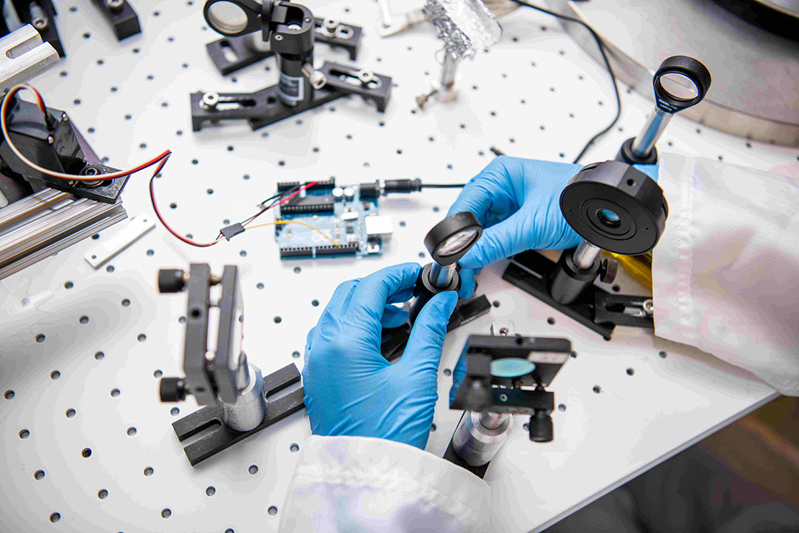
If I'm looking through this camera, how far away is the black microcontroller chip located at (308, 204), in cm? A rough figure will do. ~51cm.
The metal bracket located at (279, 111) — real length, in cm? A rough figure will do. ~14cm.
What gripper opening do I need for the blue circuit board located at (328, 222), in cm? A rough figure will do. ~4cm.
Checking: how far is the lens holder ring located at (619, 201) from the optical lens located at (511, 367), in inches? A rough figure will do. ~4in.
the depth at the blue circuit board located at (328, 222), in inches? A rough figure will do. ~20in.
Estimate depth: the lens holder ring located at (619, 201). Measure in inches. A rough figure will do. ~16in.
